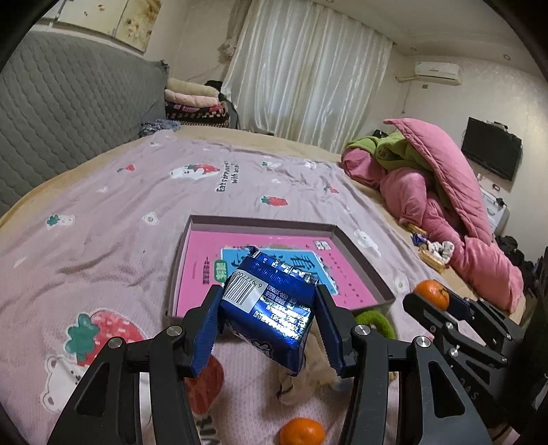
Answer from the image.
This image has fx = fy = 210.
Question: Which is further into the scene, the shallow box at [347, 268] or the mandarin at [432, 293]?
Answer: the shallow box

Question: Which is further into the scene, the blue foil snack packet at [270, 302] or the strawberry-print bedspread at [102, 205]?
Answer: the strawberry-print bedspread

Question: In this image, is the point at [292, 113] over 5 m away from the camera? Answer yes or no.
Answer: no

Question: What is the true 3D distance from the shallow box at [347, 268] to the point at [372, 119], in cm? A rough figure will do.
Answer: approx. 326 cm

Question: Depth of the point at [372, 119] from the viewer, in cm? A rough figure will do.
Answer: approx. 264 cm

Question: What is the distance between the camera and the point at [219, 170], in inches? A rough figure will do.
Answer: approx. 25 in

